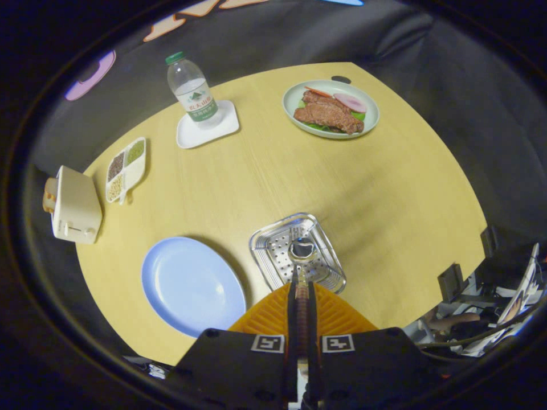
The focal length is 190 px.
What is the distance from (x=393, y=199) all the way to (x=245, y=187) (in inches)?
10.47

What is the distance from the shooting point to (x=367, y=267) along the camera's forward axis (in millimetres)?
254

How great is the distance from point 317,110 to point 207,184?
0.893ft

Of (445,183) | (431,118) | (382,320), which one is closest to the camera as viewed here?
(382,320)

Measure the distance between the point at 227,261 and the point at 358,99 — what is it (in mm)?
501

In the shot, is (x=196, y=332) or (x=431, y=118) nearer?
(x=196, y=332)

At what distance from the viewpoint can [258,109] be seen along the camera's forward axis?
385 mm

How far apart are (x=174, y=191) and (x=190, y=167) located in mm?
62

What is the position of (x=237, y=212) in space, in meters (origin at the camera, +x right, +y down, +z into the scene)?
(-0.061, 0.013, 0.310)

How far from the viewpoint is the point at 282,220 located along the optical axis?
191mm

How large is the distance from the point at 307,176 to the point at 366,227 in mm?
140

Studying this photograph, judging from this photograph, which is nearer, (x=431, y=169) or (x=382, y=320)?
(x=382, y=320)

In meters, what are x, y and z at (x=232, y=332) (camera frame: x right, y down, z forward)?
(-0.022, 0.066, 0.065)

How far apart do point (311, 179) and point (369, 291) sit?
0.789 feet

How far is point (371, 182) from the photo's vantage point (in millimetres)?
301

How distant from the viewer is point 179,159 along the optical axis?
359 millimetres

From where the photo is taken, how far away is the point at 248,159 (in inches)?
13.45

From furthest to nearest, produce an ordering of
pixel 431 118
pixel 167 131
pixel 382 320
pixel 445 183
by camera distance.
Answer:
1. pixel 431 118
2. pixel 167 131
3. pixel 445 183
4. pixel 382 320

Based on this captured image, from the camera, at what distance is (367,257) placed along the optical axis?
25.9 cm

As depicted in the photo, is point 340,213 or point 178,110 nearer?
point 340,213

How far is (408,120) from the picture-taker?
0.35 metres

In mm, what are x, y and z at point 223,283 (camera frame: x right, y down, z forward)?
(-85, 140, 264)

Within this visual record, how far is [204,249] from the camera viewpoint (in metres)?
0.28
